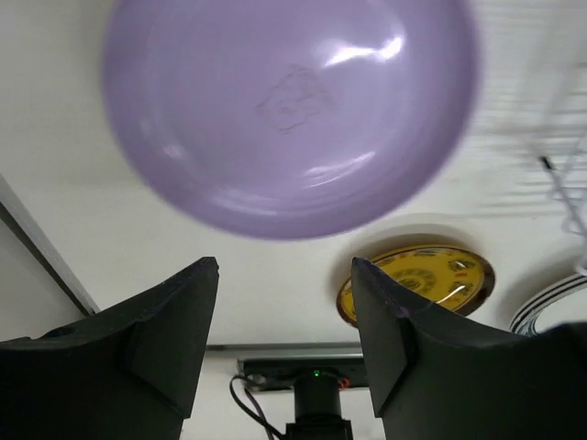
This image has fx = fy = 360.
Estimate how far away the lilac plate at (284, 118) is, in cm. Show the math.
Real size ≈ 21.8 cm
Edge pixels: (110, 119), (467, 119)
Apparent size = 467 - 110 = 357 px
Depth = focal length * real size / apparent size = 360 * 21.8 / 357 = 22.0 cm
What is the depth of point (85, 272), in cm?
33.6
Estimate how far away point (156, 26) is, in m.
0.185
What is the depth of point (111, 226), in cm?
29.2
